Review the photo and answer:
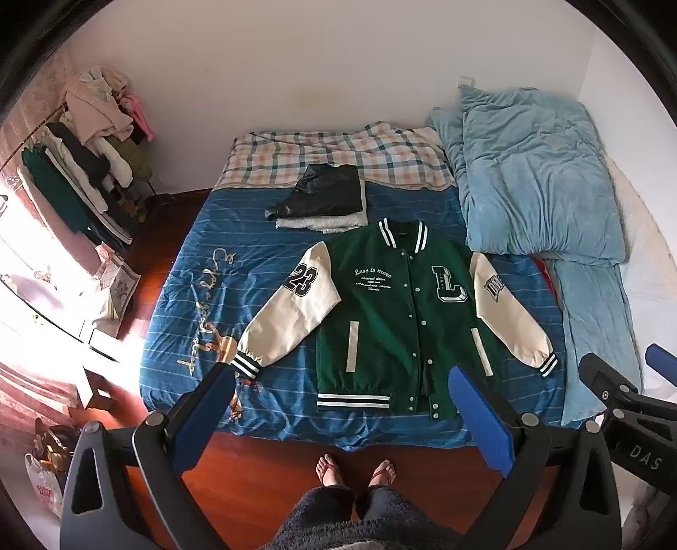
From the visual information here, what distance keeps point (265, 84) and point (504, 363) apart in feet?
5.264

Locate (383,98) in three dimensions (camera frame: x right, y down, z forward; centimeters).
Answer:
(23.3, -98.2, 104.3)

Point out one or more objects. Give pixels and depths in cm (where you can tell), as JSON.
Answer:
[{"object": "light-blue duvet", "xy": [533, 182], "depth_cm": 71.5}, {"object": "blue striped bedspread", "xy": [203, 305], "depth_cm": 76.5}, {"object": "folded black garment", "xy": [322, 199], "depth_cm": 83.3}, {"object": "plaid blanket", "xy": [339, 152], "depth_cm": 111.0}, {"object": "loaded clothes rack", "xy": [85, 169]}, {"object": "green varsity jacket", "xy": [394, 313], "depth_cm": 72.5}]

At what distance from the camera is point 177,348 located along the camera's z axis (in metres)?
0.688

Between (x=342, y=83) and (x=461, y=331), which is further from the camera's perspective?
(x=342, y=83)

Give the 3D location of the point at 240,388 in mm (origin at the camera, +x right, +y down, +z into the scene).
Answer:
(-268, 269, 632)

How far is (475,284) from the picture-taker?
75.4 centimetres

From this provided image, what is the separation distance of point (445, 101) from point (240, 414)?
1605 millimetres

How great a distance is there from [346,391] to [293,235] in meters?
0.563

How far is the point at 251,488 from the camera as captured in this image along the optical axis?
0.839 m

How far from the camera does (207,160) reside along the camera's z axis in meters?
1.429

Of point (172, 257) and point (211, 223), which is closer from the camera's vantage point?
point (211, 223)

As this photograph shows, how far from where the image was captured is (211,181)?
1603mm

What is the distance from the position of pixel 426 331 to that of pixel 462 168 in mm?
760

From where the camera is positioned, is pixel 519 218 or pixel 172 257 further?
pixel 172 257

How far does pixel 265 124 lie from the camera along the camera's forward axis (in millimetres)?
1217

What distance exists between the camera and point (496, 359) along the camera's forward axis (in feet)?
2.067

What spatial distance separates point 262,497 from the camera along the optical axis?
2.691ft
